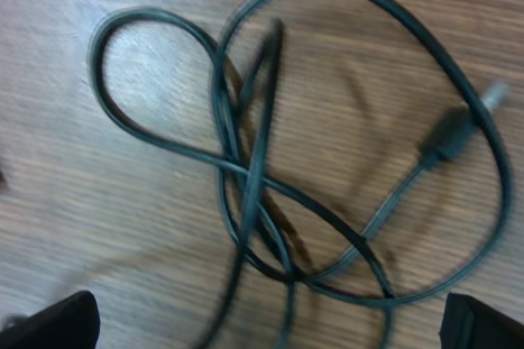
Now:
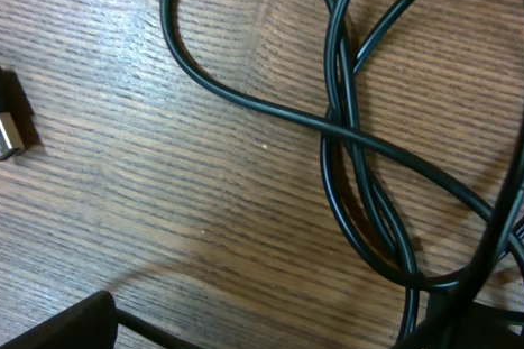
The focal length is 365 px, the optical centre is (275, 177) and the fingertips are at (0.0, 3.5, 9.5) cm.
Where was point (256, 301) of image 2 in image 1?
[181, 299]
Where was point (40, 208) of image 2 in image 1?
[7, 232]
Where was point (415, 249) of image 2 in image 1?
[301, 251]
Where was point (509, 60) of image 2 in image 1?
[360, 97]
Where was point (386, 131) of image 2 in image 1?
[270, 158]
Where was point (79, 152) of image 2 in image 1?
[34, 185]
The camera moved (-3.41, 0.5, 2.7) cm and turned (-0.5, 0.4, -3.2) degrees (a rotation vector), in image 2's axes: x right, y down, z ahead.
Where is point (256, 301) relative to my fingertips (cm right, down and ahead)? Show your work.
Same point in image 1: (181, 299)
Lens distortion: small
With the camera's turn undone = (181, 299) rotated by (0.5, -0.4, 3.2) degrees = (172, 290)
Parallax in x = 172 - 256 = -84 px
Pixels from centre = 172 - 275 = -103 px
Depth = (focal length × move right - pixels from centre × move ahead) / parallax = (365 × (-3.41) - (-103) × 2.7) / (-84) = (-1244.65 - (-278.1)) / (-84) = -966.55 / (-84) = 11.5 cm
Right of the camera = (x - centre x) × depth / focal length = (256 - 275) × 11.5 / 365 = -0.6 cm
Down from the camera = (y - centre y) × depth / focal length = (301 - 177) × 11.5 / 365 = 3.9 cm
Offset = (right, down, depth) - fingertips = (-0.6, 3.9, 11.5) - (0.0, 3.5, 9.5) = (-0.6, 0.4, 2.0) cm
If I closed now, would that point be between the fingertips? no
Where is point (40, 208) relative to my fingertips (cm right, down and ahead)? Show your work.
Same point in image 1: (7, 232)
Lens distortion: small
With the camera's turn undone = (7, 232) rotated by (0.5, -0.4, 3.2) degrees = (1, 214)
Parallax in x = 1 - 40 = -39 px
Pixels from centre = 1 - 275 = -274 px
Depth = (focal length × move right - pixels from centre × move ahead) / parallax = (365 × (-3.41) - (-274) × 2.7) / (-39) = (-1244.65 - (-739.8)) / (-39) = -504.85 / (-39) = 12.9 cm
Right of the camera = (x - centre x) × depth / focal length = (40 - 275) × 12.9 / 365 = -8.3 cm
Down from the camera = (y - centre y) × depth / focal length = (208 - 177) × 12.9 / 365 = 1.1 cm
Offset = (right, down, depth) - fingertips = (-8.3, 1.1, 12.9) - (0.0, 3.5, 9.5) = (-8.3, -2.4, 3.4) cm
If I closed now, would that point be between the fingertips? no
